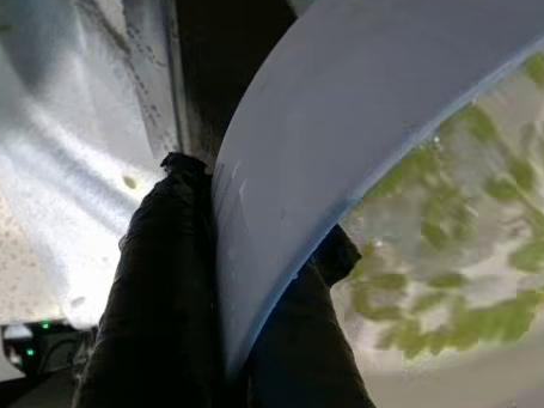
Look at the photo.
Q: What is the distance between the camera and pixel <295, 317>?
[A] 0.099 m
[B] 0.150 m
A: [A]
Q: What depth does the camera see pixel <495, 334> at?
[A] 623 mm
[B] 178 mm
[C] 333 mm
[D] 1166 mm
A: [B]
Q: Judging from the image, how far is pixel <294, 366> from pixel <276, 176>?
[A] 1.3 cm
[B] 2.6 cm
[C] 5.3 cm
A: [B]
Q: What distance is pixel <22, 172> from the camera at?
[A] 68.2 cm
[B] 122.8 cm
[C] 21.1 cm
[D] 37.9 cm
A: [D]
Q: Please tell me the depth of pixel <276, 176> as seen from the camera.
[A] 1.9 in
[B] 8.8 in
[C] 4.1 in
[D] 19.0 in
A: [C]
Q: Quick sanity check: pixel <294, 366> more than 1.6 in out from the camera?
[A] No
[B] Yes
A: [B]
